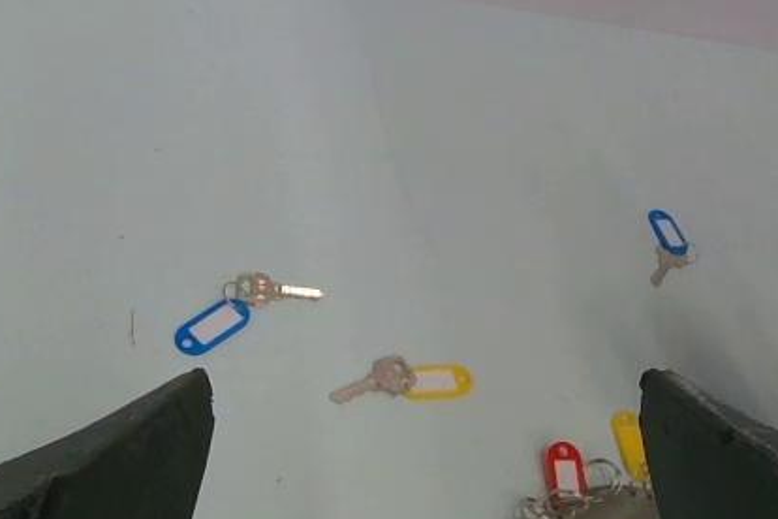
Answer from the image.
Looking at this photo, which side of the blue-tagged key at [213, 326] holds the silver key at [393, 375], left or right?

right

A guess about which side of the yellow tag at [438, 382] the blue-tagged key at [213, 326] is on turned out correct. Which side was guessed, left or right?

left

